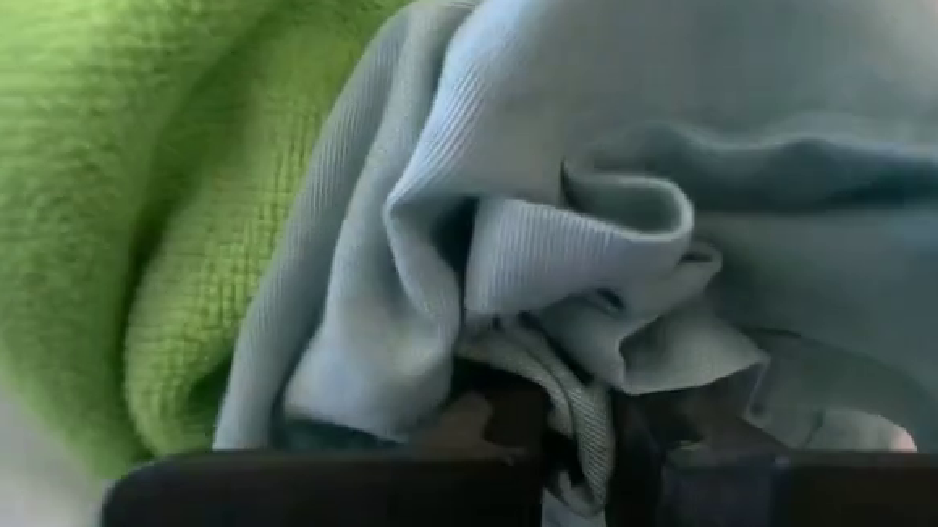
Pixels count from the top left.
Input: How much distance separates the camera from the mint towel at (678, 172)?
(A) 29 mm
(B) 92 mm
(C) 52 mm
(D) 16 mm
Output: (B)
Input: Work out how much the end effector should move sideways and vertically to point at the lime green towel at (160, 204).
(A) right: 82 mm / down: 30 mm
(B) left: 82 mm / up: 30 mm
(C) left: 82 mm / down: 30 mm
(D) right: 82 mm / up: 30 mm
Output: (B)
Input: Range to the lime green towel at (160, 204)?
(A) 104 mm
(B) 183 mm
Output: (A)
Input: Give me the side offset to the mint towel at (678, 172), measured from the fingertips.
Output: Right: 18 mm
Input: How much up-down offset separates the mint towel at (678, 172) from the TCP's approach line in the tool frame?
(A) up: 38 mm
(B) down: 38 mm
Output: (A)
